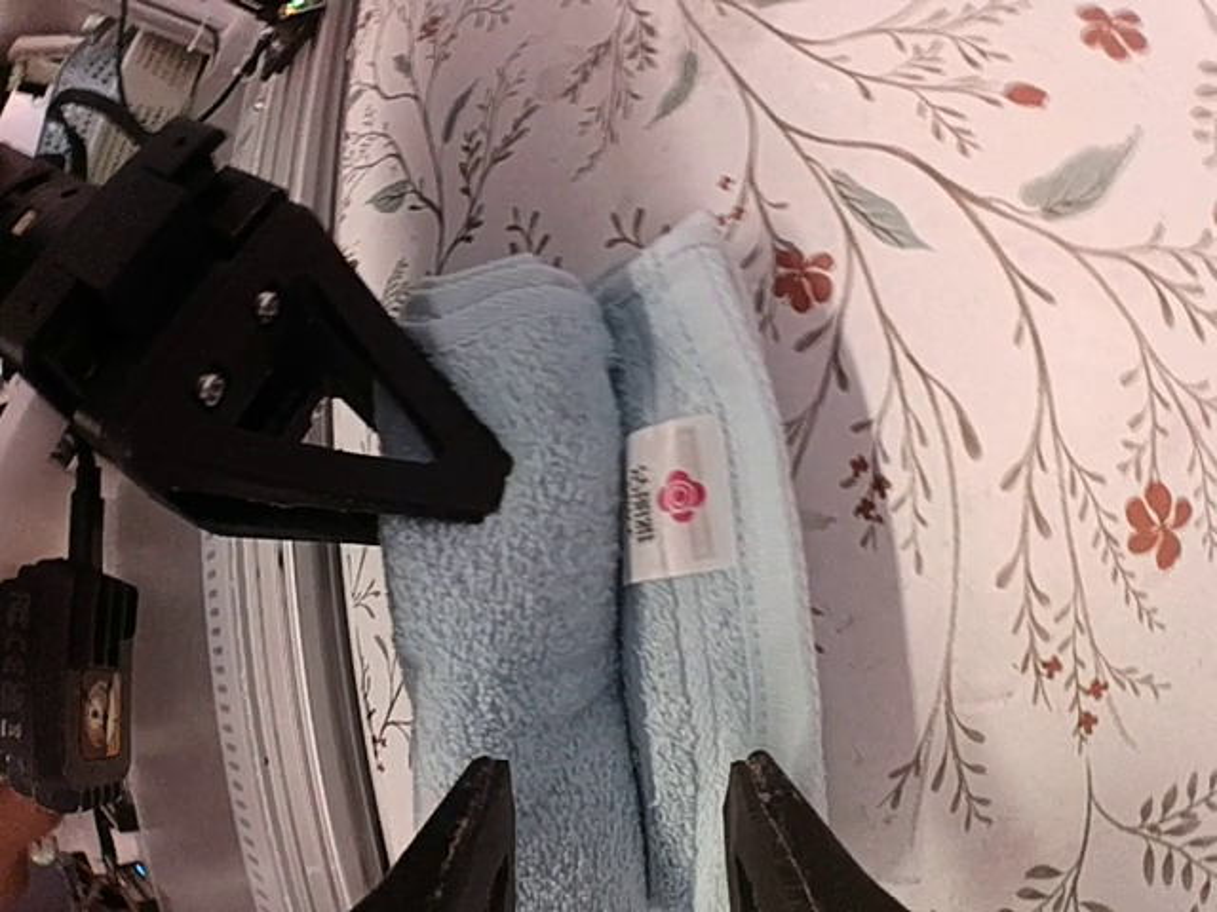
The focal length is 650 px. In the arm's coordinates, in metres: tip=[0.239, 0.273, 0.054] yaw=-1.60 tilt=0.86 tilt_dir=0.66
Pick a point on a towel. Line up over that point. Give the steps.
Towel: at (504, 599)
Spot straight below the gripper: (708, 741)
Error right in the image ≈ -0.032 m
Error up in the image ≈ 0.029 m
Image right, in the arm's axes = (cos(yaw), sin(yaw)) = (cos(-1.60), sin(-1.60)) = (-0.029, -1.000)
Image up, in the arm's axes = (-sin(yaw), cos(yaw)) = (1.000, -0.029)
Move = error right × image right + error up × image up = -0.032 × (-0.029, -1.000) + 0.029 × (1.000, -0.029) = (0.030, 0.031) m
Target = tip + move = (0.239, 0.273) + (0.030, 0.031) = (0.269, 0.304) m
Distance to move = √(0.030² + 0.031²) = 0.043 m
Lined up to begin with (within 0.02 m)? 0.043 ≥ 0.02, so no
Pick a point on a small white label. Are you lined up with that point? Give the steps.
Small white label: at (677, 483)
Spot straight below the gripper: (708, 741)
Error right in the image ≈ -0.007 m
Error up in the image ≈ 0.052 m
Image right, in the arm's axes = (cos(yaw), sin(yaw)) = (cos(-1.60), sin(-1.60)) = (-0.029, -1.000)
Image up, in the arm's axes = (-sin(yaw), cos(yaw)) = (1.000, -0.029)
Move = error right × image right + error up × image up = -0.007 × (-0.029, -1.000) + 0.052 × (1.000, -0.029) = (0.052, 0.005) m
Target = tip + move = (0.239, 0.273) + (0.052, 0.005) = (0.291, 0.278) m
Distance to move = √(0.052² + 0.005²) = 0.052 m
Lined up (within 0.02 m)? 0.052 ≥ 0.02, so no
